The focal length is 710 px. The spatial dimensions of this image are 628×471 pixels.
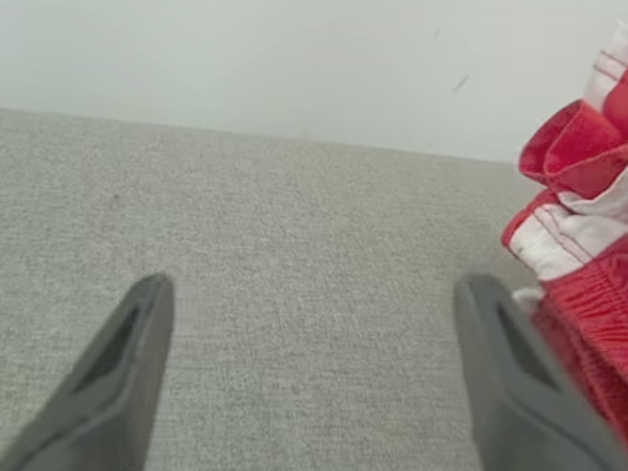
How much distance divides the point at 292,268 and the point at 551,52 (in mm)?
375

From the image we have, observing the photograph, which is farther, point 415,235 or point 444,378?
point 415,235

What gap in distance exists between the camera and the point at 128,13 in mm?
467

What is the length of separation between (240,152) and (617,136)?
0.571 ft

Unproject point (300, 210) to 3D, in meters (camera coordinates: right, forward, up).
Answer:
(-0.006, 0.291, 0.010)

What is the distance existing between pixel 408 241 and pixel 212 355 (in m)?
0.11

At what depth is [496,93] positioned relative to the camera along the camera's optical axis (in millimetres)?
550

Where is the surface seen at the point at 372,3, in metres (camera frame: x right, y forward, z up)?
(0.039, 0.495, 0.162)

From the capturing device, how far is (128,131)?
1.090 ft

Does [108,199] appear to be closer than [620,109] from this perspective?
No

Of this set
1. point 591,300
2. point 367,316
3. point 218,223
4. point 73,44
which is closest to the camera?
point 591,300

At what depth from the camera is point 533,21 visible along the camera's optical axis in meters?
0.53

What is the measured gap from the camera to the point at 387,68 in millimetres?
523

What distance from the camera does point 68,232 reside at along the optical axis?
0.25 metres

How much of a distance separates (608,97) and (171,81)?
347 mm

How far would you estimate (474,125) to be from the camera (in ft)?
1.84

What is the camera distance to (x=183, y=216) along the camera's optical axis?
0.27m

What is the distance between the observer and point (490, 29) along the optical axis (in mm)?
522

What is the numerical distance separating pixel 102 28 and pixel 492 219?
0.979 feet

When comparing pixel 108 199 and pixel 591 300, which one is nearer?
pixel 591 300

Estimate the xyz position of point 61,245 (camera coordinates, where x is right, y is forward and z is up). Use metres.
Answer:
(-0.087, 0.240, -0.004)

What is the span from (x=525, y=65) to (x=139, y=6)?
288 millimetres

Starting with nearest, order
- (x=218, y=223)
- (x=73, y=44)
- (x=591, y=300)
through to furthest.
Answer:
(x=591, y=300) < (x=218, y=223) < (x=73, y=44)
